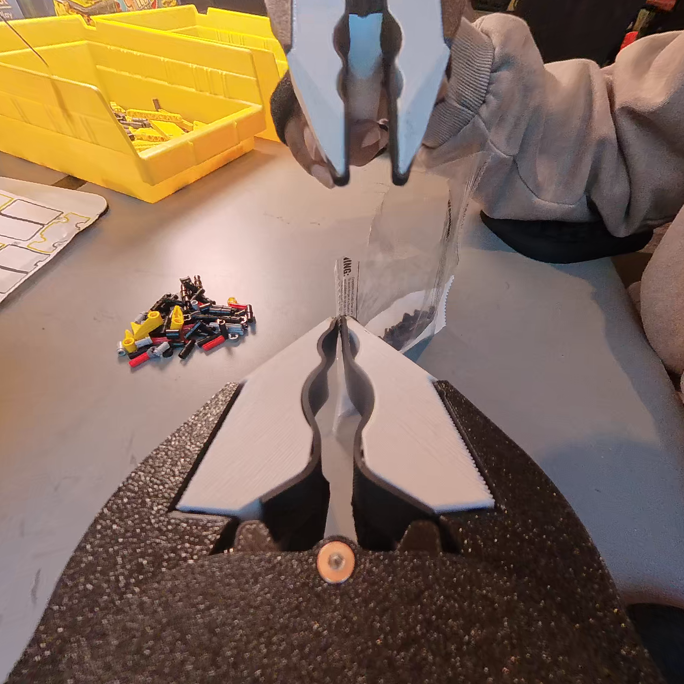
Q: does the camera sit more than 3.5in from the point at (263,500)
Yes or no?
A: No
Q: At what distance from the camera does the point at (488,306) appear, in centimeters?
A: Roughly 28.7cm from the viewpoint.
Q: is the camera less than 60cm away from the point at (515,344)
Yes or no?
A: Yes
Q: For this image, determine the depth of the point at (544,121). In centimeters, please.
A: 29.7cm or so.
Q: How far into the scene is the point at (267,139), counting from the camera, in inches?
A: Depth: 19.7in.
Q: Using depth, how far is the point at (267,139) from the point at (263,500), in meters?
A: About 0.554m apart.
